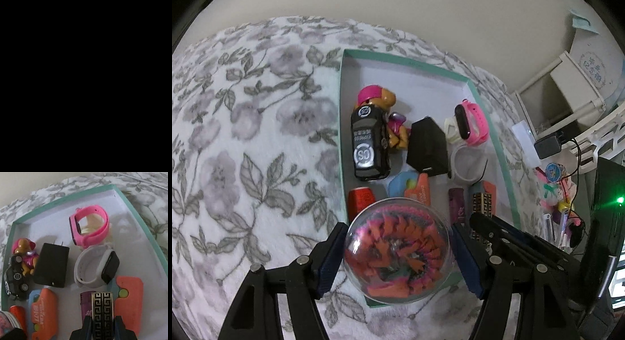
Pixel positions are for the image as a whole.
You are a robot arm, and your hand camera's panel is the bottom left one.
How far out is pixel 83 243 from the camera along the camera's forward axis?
0.14 m

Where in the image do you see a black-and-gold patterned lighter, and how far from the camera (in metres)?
[102,326], 0.103 metres

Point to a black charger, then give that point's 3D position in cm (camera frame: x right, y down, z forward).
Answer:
(51, 268), at (-3.9, 1.4, 15.5)

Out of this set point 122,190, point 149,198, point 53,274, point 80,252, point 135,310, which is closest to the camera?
point 135,310

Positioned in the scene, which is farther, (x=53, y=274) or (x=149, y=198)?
(x=149, y=198)

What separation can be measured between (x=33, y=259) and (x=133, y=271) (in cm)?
14.3

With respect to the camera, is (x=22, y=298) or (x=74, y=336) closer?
(x=74, y=336)

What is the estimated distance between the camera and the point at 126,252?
17.6cm

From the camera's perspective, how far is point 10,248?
22.4 centimetres

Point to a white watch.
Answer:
[97,268]

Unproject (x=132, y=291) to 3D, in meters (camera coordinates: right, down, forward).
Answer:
(0.052, 0.036, 0.127)

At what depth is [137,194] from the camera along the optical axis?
24.9 cm

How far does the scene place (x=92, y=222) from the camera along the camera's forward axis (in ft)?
0.61

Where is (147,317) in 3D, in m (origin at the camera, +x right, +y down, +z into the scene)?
(0.073, 0.070, 0.125)

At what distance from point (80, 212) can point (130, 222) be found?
0.288 feet

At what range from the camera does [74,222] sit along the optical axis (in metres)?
0.16

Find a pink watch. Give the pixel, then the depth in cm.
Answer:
(90,225), 18.5 cm

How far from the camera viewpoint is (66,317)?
5.91 inches

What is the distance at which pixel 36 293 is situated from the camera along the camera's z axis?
15.7 centimetres

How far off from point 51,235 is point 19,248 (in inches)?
2.59

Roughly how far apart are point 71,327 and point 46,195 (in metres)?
0.34
